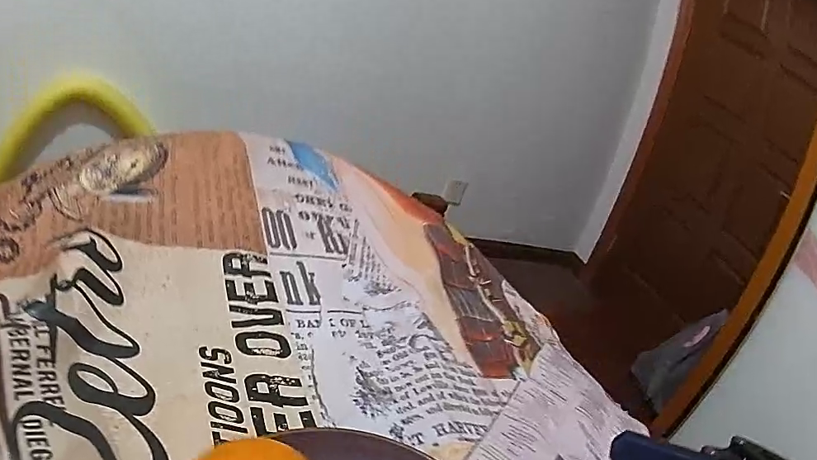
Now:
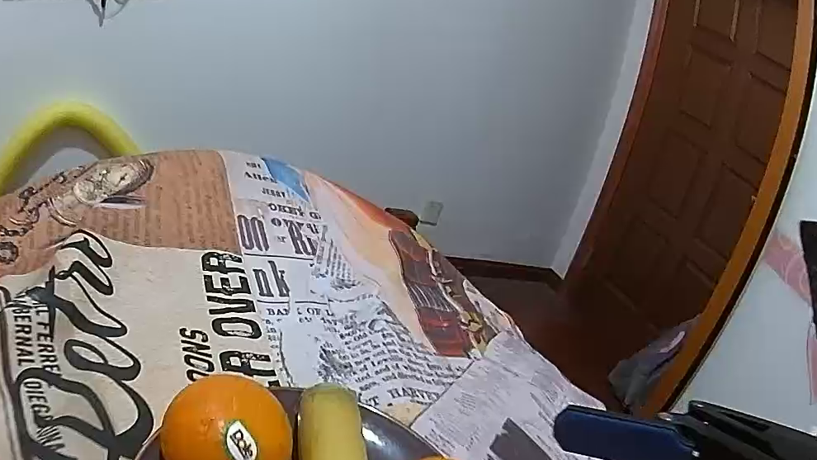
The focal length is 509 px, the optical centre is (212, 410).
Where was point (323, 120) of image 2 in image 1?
[344, 95]
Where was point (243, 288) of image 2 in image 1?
[269, 295]
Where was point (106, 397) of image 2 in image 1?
[115, 440]
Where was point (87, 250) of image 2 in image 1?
[94, 253]
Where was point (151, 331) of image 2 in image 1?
[167, 351]
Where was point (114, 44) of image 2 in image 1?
[124, 16]
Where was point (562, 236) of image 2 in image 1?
[586, 220]
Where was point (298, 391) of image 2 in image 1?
[334, 432]
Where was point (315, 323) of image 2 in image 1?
[350, 337]
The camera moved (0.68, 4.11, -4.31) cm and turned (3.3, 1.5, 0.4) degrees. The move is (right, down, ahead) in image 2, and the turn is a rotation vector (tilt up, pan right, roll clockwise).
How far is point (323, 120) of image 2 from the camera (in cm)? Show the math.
Match in image 1: (344, 95)
Lens distortion: too large to triangulate
Depth by eye ≈ 132.2 cm
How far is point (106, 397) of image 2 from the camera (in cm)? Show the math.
Match in image 1: (115, 440)
Lens distortion: small
With the camera's turn undone = (115, 440) rotated by (-3.3, -1.5, -0.4) degrees = (101, 471)
Parallax in y = 471 − 397 = 74 px
Pixels from centre = 471 − 410 = 61 px
Depth = (focal length × move down − pixels from centre × move ahead) / parallax = (509 × 4.11 − 61 × (-4.31)) / 74 = (2091.99 − (-262.91)) / 74 = 2354.9 / 74 = 31.8 cm
